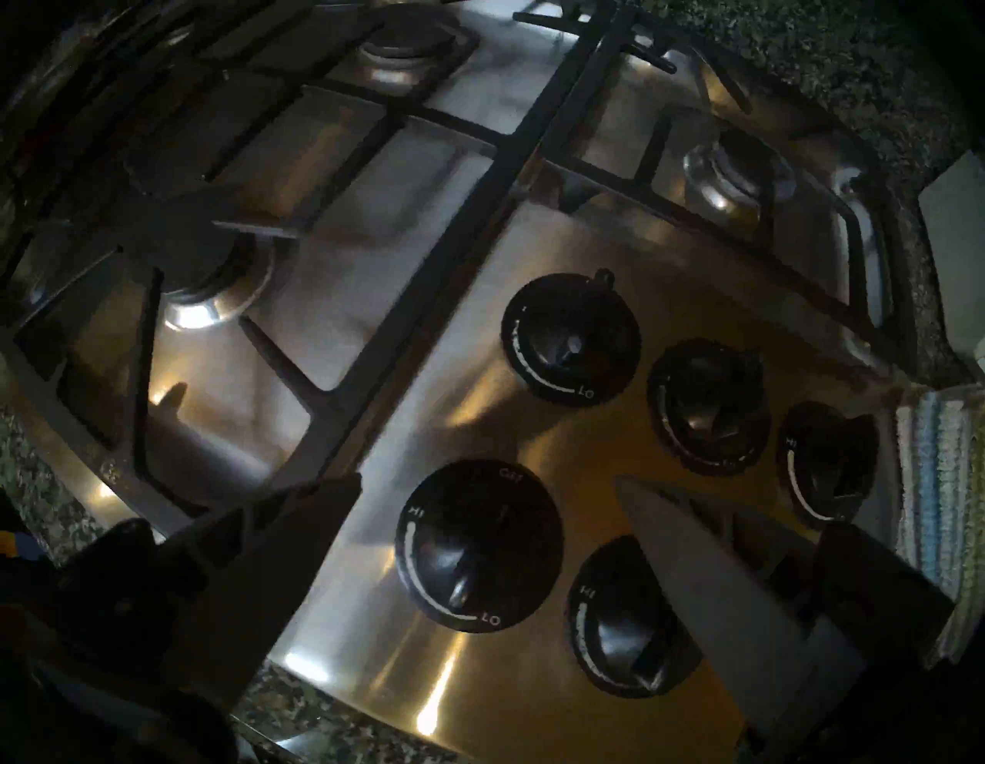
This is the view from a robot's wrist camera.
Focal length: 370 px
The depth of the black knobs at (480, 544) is 13.8 centimeters.
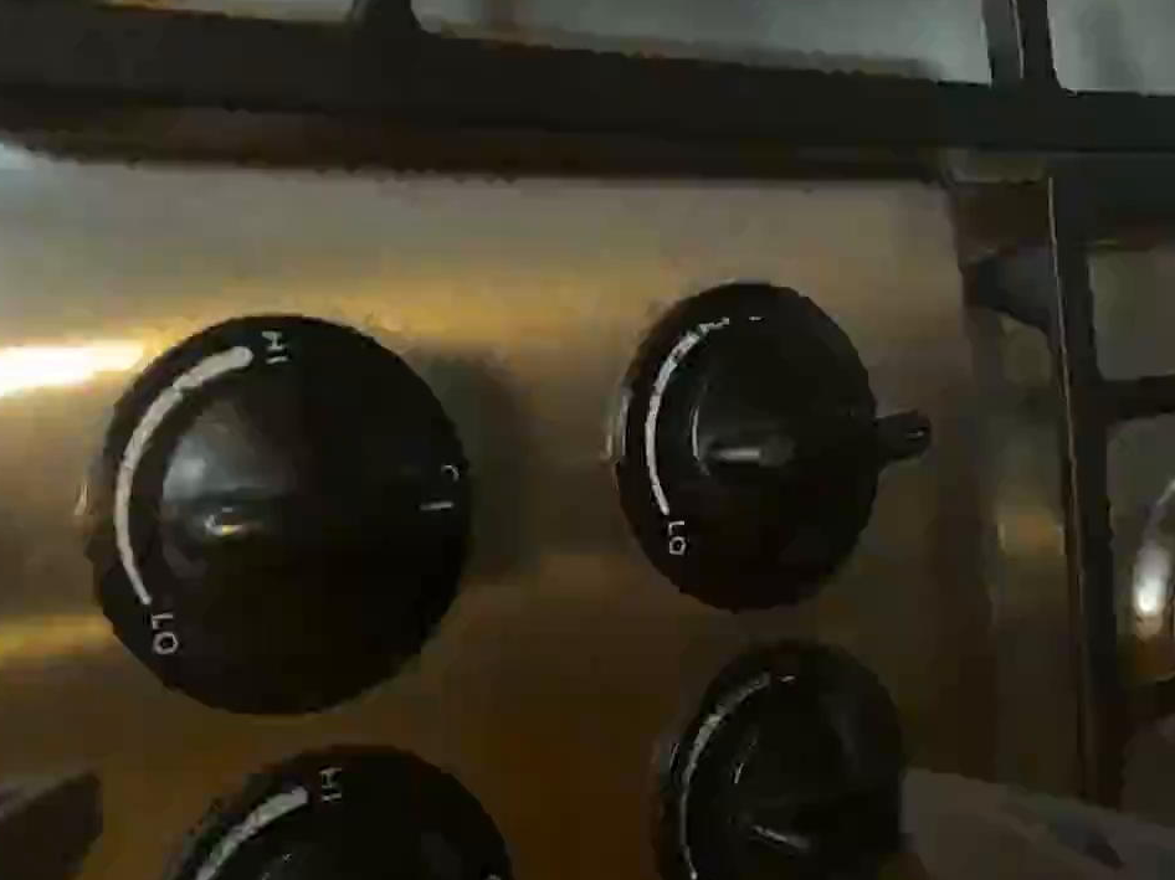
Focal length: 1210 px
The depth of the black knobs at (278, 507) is 19.6 centimeters.
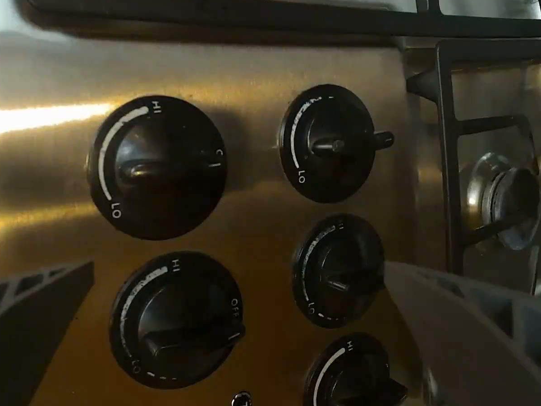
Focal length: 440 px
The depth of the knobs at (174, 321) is 20.2 centimeters.
